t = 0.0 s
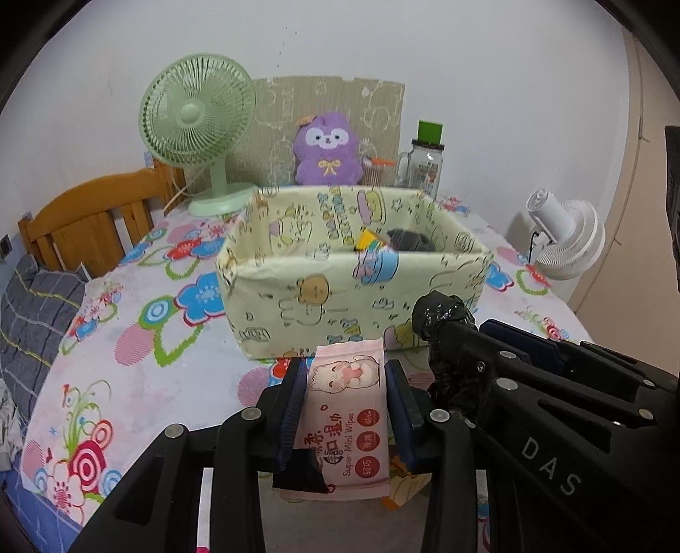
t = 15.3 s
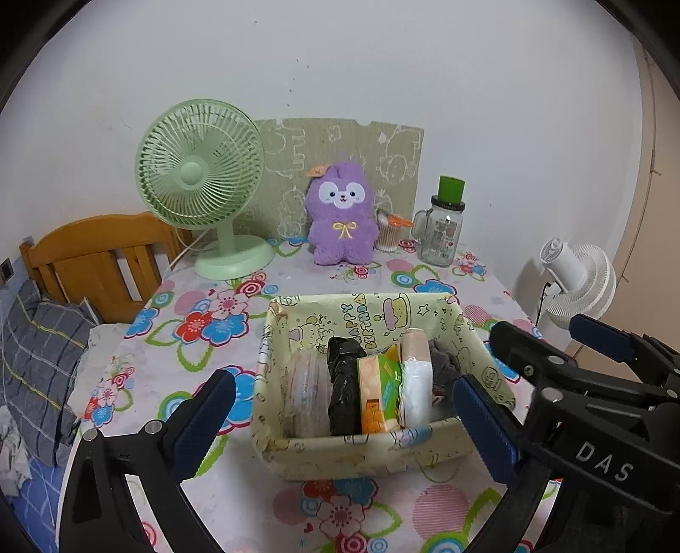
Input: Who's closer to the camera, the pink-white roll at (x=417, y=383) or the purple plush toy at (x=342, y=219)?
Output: pink-white roll
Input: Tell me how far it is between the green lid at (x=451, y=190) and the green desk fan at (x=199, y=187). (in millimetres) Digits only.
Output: 438
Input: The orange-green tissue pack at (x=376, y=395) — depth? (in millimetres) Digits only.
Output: 187
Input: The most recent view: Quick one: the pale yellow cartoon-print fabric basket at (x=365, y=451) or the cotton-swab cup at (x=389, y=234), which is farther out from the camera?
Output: cotton-swab cup
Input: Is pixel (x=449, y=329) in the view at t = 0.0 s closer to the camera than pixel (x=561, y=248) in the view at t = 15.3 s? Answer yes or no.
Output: Yes.
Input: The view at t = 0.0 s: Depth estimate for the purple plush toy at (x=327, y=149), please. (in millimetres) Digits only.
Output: 469
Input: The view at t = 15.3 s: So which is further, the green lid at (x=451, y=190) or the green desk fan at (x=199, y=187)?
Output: green lid
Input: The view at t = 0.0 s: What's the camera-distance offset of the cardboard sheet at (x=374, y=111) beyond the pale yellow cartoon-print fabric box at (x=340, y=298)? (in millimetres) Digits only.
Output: 342
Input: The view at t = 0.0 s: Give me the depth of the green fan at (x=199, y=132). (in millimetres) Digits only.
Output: 318
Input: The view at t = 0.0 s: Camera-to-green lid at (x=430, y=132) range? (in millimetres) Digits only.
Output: 438
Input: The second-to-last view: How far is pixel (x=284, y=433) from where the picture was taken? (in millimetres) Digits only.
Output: 72
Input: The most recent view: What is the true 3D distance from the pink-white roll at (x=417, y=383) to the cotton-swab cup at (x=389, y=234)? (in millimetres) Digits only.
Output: 400
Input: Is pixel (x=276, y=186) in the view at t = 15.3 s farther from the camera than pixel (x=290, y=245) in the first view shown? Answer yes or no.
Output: Yes.
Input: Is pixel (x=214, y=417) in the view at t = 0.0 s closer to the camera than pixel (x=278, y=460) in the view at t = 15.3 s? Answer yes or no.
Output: No.
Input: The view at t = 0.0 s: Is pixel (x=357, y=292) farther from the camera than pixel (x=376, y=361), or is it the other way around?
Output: pixel (x=357, y=292)
